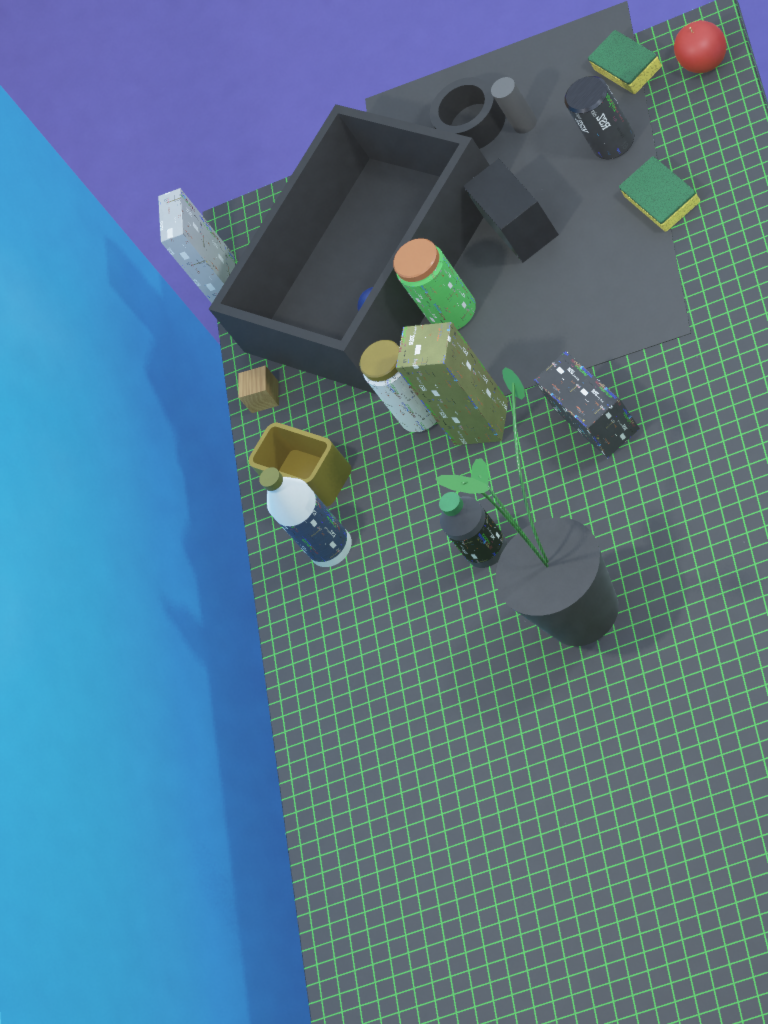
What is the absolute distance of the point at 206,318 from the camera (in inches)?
225.37

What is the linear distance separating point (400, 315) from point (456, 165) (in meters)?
0.23

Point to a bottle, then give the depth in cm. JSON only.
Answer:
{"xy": [305, 518], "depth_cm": 400.3}

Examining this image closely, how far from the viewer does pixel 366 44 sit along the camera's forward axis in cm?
591.9

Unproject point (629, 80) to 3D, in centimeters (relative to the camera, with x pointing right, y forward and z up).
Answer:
(36.1, 427.8, 63.5)

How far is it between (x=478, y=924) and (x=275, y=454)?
0.83 metres

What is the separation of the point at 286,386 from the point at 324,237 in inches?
10.31

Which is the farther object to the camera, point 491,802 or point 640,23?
point 640,23

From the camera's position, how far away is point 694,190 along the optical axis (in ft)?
13.55

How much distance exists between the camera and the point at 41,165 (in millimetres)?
4331

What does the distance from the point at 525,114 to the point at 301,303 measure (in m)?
0.44

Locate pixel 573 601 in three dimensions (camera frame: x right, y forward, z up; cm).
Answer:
(24.4, 374.0, -11.5)

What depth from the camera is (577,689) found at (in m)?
3.83

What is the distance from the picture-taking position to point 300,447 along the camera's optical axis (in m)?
4.21

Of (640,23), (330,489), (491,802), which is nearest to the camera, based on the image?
(491,802)

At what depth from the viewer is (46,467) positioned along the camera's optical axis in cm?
392.5

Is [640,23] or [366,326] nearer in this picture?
[366,326]

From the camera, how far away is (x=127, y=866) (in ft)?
12.16
